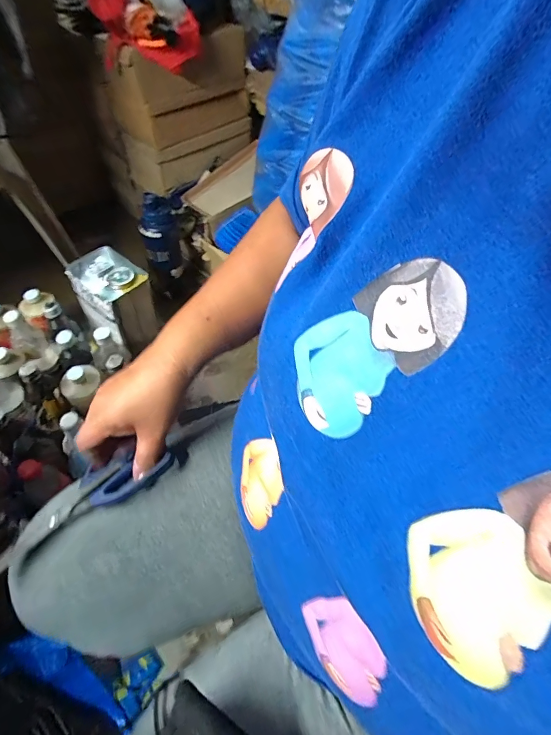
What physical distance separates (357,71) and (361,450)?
7.33 inches

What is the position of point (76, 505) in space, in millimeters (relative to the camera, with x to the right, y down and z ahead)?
(-177, 121, 345)

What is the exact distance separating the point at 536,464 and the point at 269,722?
29.4 cm

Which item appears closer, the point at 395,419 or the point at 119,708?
the point at 395,419

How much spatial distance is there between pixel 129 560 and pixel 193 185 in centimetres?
99.2

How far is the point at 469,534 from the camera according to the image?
0.486ft

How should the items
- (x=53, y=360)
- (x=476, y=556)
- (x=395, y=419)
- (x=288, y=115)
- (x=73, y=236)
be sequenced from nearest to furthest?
(x=476, y=556), (x=395, y=419), (x=288, y=115), (x=53, y=360), (x=73, y=236)

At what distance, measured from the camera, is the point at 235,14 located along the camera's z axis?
1014 millimetres

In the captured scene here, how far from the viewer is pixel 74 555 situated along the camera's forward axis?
324 mm

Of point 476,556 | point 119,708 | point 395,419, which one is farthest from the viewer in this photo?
point 119,708

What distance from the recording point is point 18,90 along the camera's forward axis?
0.739 meters

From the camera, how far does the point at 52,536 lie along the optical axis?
1.076ft

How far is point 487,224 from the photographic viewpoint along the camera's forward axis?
5.75 inches

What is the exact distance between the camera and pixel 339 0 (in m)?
0.557

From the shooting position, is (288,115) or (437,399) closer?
(437,399)

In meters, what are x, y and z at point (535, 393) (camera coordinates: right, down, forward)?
(0.090, 0.009, 0.140)

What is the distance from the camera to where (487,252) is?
0.147 m

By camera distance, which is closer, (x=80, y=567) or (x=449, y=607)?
(x=449, y=607)

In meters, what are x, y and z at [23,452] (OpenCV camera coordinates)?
(-0.424, 0.142, 0.644)

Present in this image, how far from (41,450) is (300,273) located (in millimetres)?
640

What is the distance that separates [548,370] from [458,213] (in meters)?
0.066

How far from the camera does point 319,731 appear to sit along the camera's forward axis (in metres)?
0.287

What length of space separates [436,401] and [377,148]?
120mm
